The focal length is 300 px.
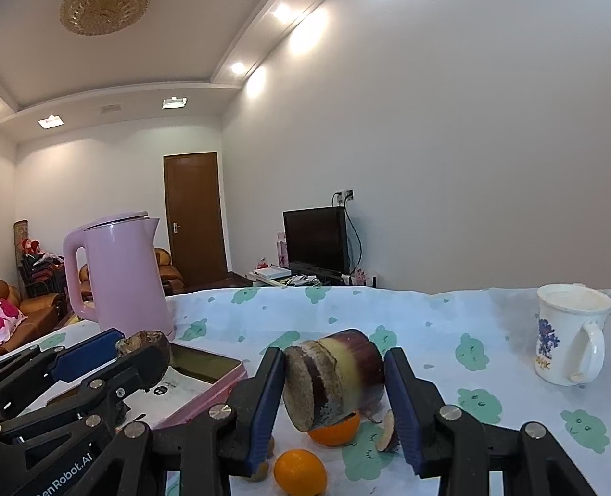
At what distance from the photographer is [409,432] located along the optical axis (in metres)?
0.07

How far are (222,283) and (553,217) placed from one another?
12.785 feet

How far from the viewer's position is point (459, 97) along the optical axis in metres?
1.15

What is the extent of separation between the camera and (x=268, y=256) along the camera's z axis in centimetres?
318.7

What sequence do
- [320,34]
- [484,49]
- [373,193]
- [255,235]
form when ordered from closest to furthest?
[484,49]
[373,193]
[320,34]
[255,235]

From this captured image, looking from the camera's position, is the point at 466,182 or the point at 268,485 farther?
the point at 466,182

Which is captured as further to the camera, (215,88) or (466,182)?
(215,88)

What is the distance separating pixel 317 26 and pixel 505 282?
2.39 m

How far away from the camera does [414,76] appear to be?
4.428 feet

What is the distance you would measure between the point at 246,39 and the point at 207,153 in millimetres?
2180

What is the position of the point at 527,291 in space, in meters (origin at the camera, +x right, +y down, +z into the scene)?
(0.326, 0.056, 0.343)

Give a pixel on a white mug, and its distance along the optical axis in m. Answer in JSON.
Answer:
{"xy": [567, 335], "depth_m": 0.197}

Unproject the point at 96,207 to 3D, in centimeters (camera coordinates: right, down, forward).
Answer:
(-306.9, -67.3, 351.7)

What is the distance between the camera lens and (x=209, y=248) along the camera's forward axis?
4.40m

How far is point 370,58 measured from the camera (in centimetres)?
159.5

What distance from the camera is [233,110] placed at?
3.85 m

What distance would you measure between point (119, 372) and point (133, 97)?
14.028 ft

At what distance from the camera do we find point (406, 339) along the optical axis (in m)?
0.37
